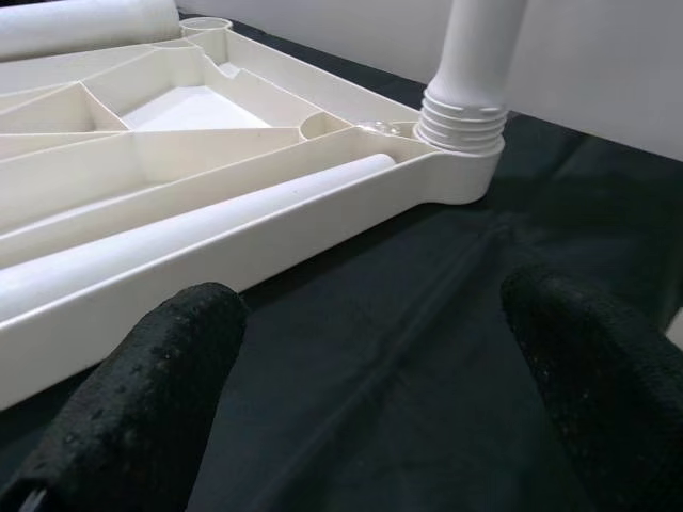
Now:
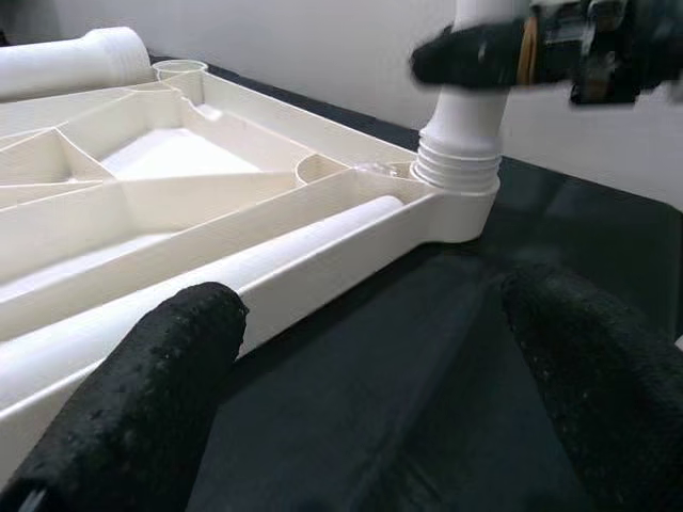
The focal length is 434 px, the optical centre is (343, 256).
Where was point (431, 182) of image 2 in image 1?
[432, 142]
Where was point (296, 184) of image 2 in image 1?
[297, 139]
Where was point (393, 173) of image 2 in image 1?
[395, 132]
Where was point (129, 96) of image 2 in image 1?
[152, 52]
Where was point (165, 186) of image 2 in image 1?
[175, 137]
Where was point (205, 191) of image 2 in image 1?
[213, 144]
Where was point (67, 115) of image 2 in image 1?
[93, 70]
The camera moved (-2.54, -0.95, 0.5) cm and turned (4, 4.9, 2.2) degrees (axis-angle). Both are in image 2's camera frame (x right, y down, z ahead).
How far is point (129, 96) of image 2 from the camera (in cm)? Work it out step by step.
In image 1: (152, 52)
Lens distortion: small
Corrected for the turn = (152, 52) rotated by (-4, -4.9, -2.2) degrees = (105, 88)
Disparity in x = 105 - 129 = -24 px
Pixels from centre = 105 - 343 = -238 px
Depth = (focal length * move right - pixels from centre * move ahead) / disparity = (434 * (-2.54) - (-238) * 0.5) / (-24) = (-1102.36 - (-119)) / (-24) = -983.36 / (-24) = 41.0 cm
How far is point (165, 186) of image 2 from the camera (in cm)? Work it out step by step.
In image 1: (175, 137)
Lens distortion: small
Corrected for the turn = (175, 137) rotated by (-4, -4.9, -2.2) degrees = (130, 173)
Disparity in x = 130 - 165 = -35 px
Pixels from centre = 130 - 343 = -213 px
Depth = (focal length * move right - pixels from centre * move ahead) / disparity = (434 * (-2.54) - (-213) * 0.5) / (-35) = (-1102.36 - (-106.5)) / (-35) = -995.86 / (-35) = 28.5 cm
